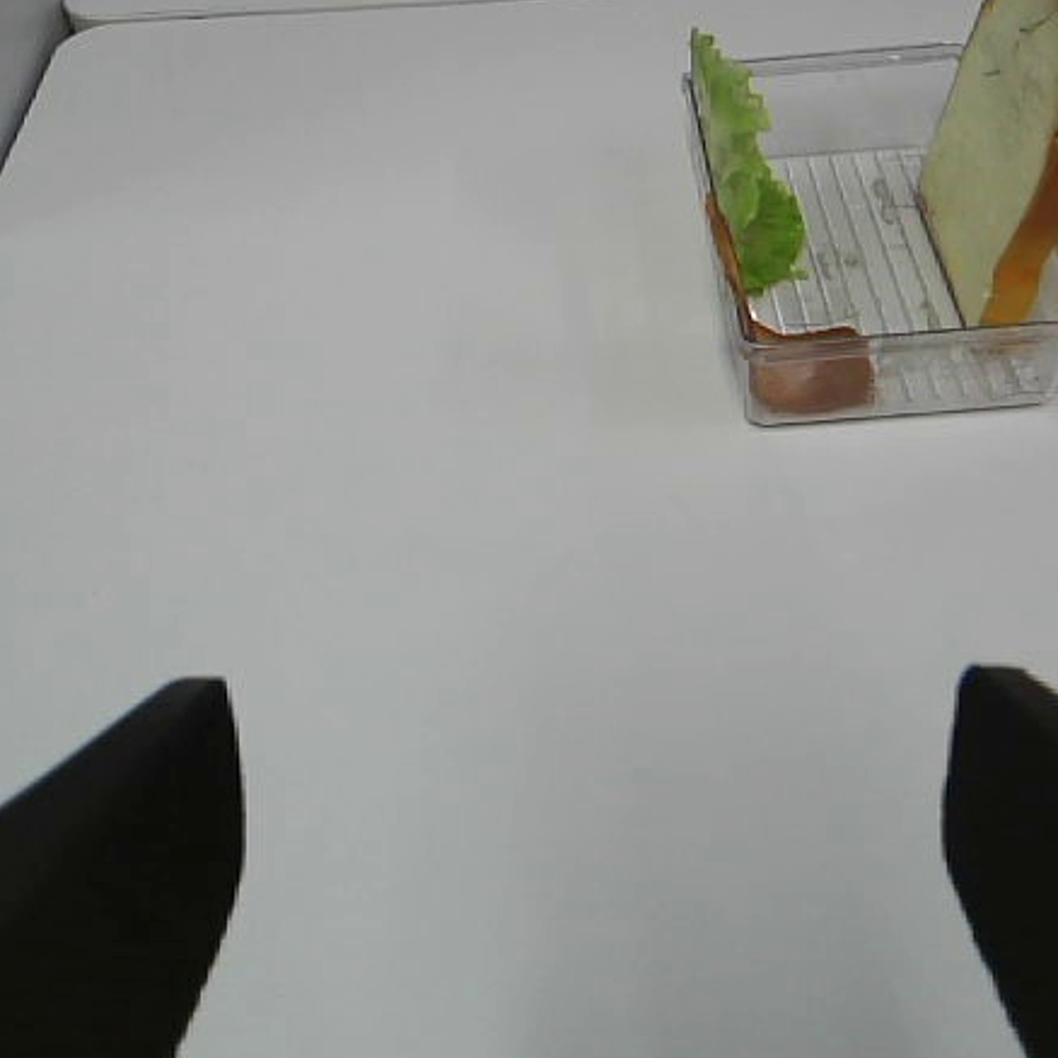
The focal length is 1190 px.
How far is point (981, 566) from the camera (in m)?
0.426
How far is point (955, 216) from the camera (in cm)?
51.1
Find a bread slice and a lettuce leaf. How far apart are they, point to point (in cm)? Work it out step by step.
Bread slice: pixel (1032, 97), depth ~ 43.7 cm
Lettuce leaf: pixel (764, 216), depth ~ 48.0 cm
Offset across the image ~ 9.7 cm
Depth offset = 48.0 - 43.7 = 4.3 cm
Distance = sqrt(offset across the image**2 + depth offset**2) = sqrt(9.7**2 + 4.3**2) = 10.6 cm
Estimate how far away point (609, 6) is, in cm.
68.3
